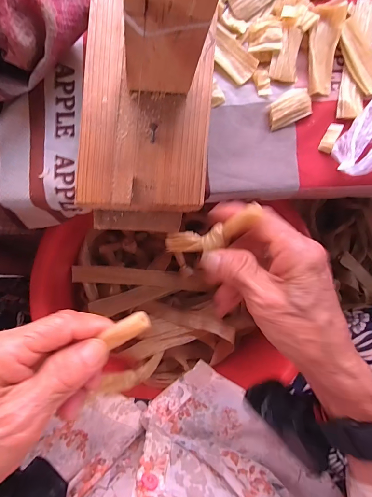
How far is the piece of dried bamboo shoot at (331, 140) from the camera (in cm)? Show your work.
Endpoints: (339, 123), (323, 153)
Physical size ≈ 2.8 cm
Size in pixels = √((339 - 323)² + (153 - 123)²) = 34 px
Focal length ≈ 300 px
Distance from the camera = focal length · physical size / size in pixels = 300 · 2.8 / 34 = 24.7 cm
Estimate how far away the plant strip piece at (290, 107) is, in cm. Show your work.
Endpoints: (268, 118), (310, 97)
Physical size ≈ 3.9 cm
Size in pixels = √((310 - 268)² + (118 - 97)²) = 47 px
Distance from the camera = focal length · physical size / size in pixels = 300 · 3.9 / 47 = 24.9 cm
